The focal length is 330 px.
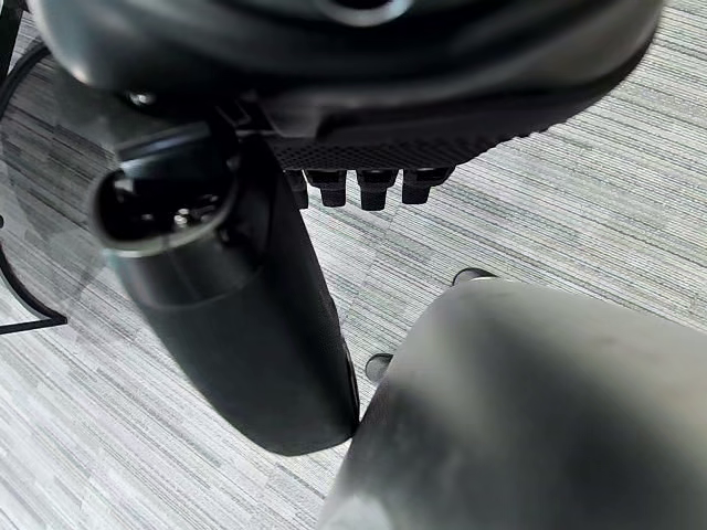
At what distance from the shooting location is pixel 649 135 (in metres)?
0.490

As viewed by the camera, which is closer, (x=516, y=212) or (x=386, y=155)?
(x=386, y=155)

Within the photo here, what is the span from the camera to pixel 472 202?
1.876 feet

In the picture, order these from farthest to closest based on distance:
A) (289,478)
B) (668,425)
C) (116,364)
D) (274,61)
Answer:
(116,364)
(289,478)
(668,425)
(274,61)

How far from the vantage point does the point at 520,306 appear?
11.3 centimetres

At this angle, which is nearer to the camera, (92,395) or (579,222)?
(579,222)

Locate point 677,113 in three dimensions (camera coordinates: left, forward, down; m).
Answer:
(-0.475, 0.478, -0.236)

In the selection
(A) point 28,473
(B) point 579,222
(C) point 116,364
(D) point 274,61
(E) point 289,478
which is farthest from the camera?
(A) point 28,473

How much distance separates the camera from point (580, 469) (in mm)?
71

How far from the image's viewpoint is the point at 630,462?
7.0 cm

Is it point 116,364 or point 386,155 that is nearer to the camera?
point 386,155

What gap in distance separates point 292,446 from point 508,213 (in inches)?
22.46

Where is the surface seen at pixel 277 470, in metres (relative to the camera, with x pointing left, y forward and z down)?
(0.155, 0.705, 0.414)

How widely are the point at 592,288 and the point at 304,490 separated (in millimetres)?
660

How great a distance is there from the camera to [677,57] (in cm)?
47.3

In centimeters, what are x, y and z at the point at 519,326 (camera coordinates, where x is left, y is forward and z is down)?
(-5.2, 10.4, 1.6)

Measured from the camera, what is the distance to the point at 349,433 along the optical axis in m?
0.088

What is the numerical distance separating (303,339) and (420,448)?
0.146ft

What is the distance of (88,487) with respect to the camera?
0.922 meters

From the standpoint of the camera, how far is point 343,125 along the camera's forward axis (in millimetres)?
58

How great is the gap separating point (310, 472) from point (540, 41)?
77.5 centimetres

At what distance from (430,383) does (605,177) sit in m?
0.588

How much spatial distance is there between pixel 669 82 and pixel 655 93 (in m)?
0.024
